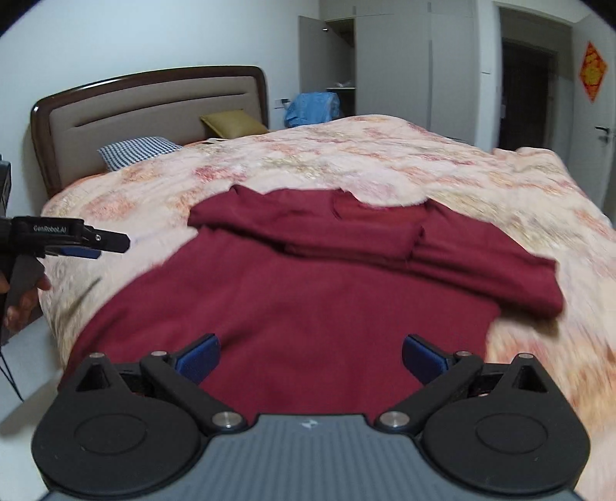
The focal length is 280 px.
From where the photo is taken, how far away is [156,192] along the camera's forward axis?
61.2 centimetres

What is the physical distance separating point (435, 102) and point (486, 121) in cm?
54.2

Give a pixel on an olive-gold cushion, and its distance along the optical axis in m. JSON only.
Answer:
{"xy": [233, 122], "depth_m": 1.755}

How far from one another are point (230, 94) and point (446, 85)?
1.984m

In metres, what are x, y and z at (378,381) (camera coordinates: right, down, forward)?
(0.046, 0.077, 0.179)

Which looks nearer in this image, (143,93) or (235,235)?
(235,235)

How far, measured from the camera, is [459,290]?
0.861 feet

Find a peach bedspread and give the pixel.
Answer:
(385,166)

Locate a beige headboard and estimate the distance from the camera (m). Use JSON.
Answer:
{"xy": [154, 104], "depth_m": 1.411}

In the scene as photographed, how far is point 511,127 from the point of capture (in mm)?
2921

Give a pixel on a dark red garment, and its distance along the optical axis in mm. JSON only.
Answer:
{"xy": [308, 293], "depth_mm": 262}

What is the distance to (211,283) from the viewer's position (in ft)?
0.960

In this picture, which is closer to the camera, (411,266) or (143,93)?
(411,266)

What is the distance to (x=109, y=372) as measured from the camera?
0.066m

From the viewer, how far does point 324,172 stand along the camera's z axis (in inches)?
27.11

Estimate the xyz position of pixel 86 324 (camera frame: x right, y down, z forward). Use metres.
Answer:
(-0.247, 0.063, 0.240)

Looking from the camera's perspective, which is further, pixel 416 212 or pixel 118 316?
pixel 416 212

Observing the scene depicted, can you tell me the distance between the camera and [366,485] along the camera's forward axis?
3.8 cm

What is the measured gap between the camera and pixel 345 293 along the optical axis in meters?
0.266

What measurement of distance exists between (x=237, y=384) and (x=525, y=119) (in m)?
4.502

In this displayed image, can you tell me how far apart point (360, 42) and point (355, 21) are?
288 mm

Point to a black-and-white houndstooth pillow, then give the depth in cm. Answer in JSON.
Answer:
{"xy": [139, 152], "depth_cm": 112.9}
